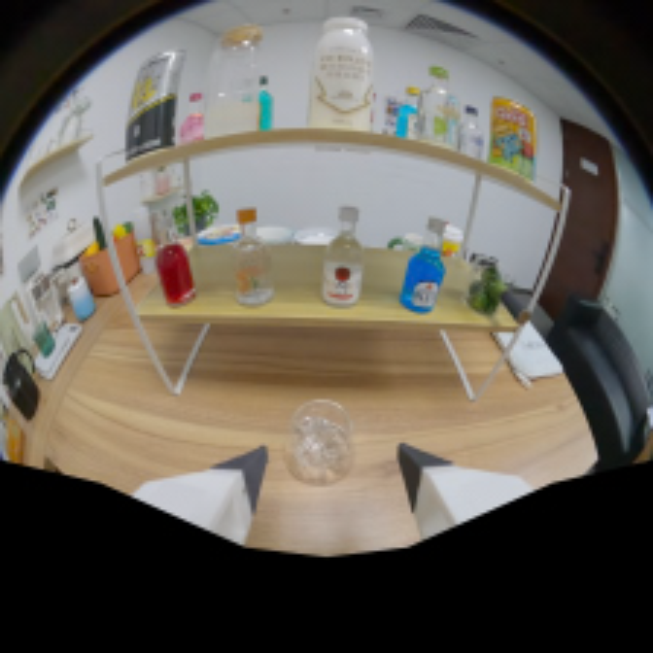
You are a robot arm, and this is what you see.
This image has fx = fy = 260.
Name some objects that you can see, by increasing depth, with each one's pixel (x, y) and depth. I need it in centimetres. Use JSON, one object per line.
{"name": "black chair", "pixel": [514, 298], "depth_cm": 21.5}
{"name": "clear glass bottle", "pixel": [173, 260], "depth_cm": 22.1}
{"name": "clear glass bottle", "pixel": [342, 257], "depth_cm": 22.6}
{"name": "clear glass cup", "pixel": [322, 453], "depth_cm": 22.7}
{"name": "blue liquid bottle", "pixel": [424, 272], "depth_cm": 23.2}
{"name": "clear glass bottle", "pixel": [255, 284], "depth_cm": 23.7}
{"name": "two-tier shelf rack", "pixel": [295, 301], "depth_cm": 26.5}
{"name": "green potted plant", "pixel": [205, 208], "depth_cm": 117.9}

